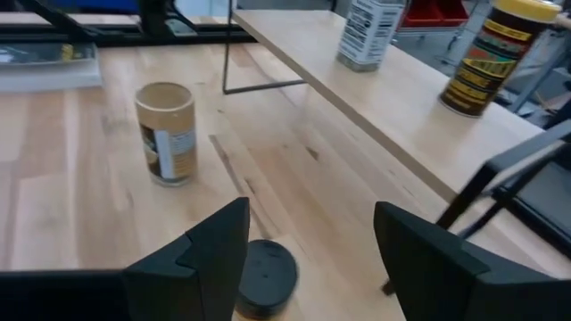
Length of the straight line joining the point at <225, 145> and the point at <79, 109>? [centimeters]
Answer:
About 22.6 centimeters
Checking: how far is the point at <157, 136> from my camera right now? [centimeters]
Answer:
About 29.9 centimeters
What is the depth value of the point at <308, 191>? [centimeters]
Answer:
About 38.8 centimeters
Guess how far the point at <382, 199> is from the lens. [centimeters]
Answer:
About 40.2 centimeters
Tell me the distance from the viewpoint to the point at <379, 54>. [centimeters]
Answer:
About 33.1 centimeters
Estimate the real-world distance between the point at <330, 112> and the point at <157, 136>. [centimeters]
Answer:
About 33.4 centimeters
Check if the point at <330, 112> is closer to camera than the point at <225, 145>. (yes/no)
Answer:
No
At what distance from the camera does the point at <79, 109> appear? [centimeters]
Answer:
About 42.9 centimeters
